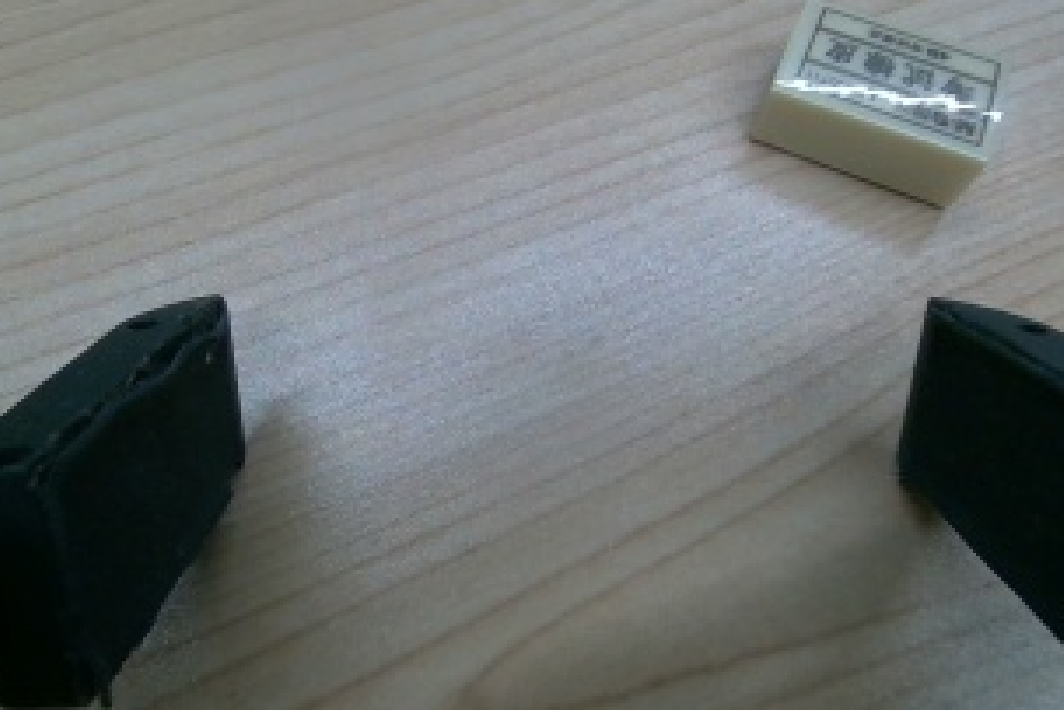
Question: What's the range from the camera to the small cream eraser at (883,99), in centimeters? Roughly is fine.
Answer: 11 centimeters

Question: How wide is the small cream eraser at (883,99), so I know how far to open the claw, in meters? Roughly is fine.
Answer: 0.03 meters

